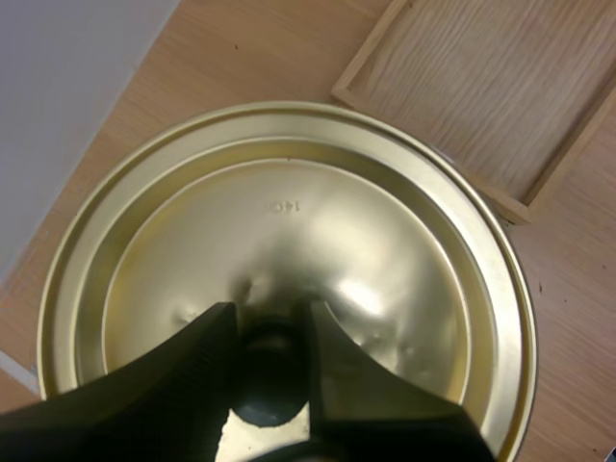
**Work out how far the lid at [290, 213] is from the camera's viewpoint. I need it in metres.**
~0.14 m

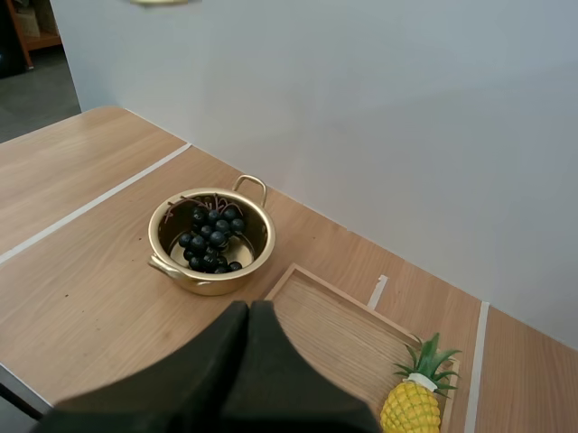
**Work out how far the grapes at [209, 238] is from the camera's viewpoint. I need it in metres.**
~0.48 m

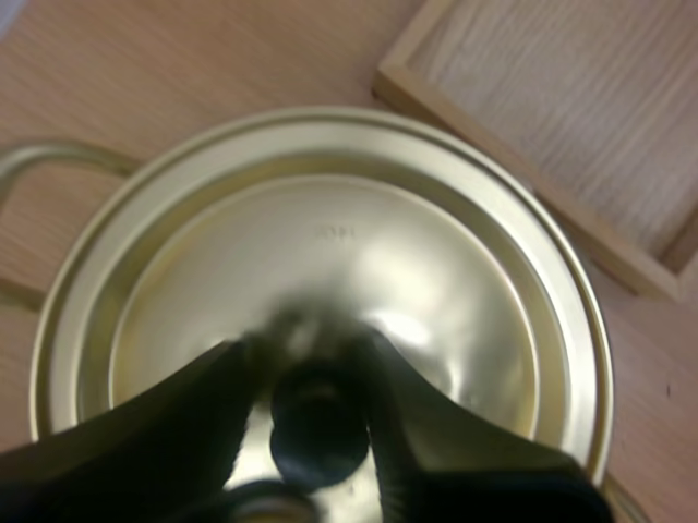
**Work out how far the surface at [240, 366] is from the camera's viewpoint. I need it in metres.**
~0.12 m

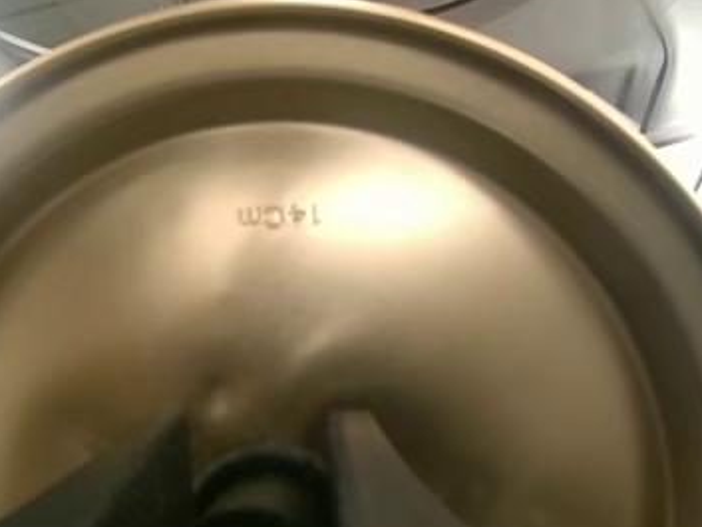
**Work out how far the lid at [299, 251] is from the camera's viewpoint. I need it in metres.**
~0.14 m

